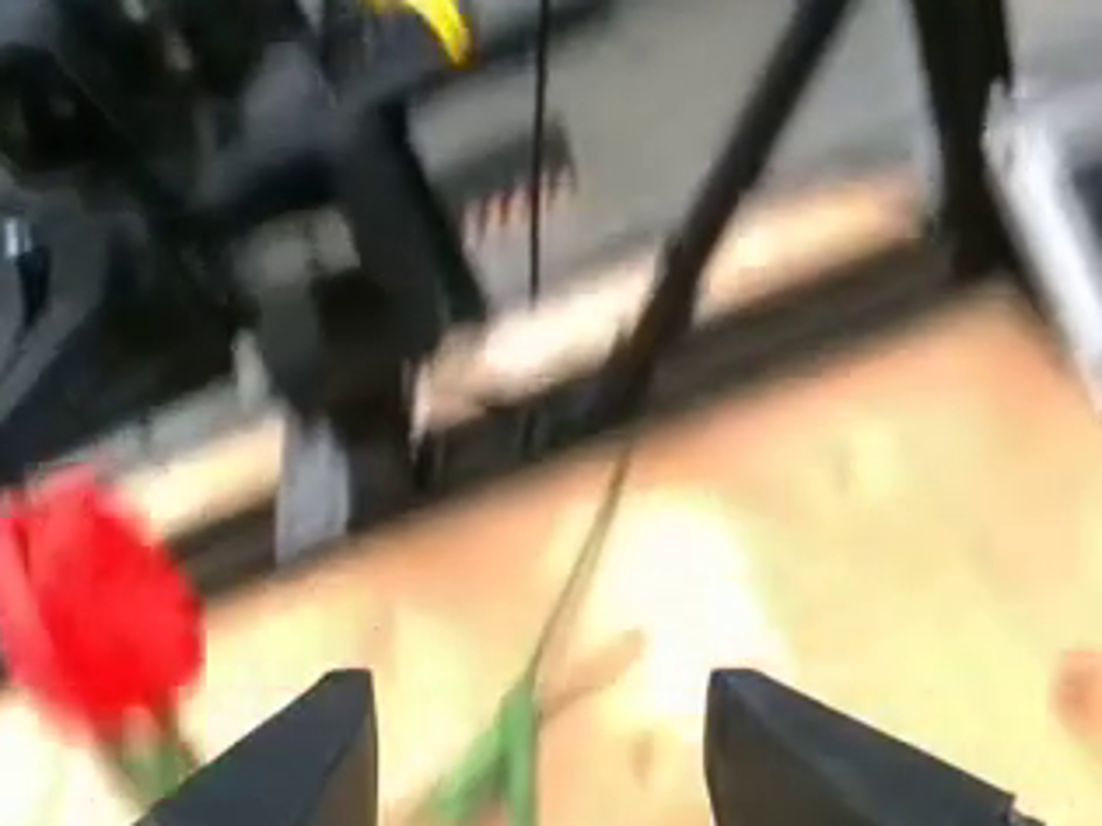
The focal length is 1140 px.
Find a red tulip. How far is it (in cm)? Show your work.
Pixel: (92, 603)
Opposite edges: (14, 679), (153, 541)
Apparent size = √((153 − 14)² + (679 − 541)²) = 196 px
Physical size ≈ 3.5 cm
Depth = focal length × physical size / apparent size = 1140 × 3.5 / 196 = 20.4 cm
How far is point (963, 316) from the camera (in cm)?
63.3
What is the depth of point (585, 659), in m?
0.574
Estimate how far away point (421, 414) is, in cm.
76.7
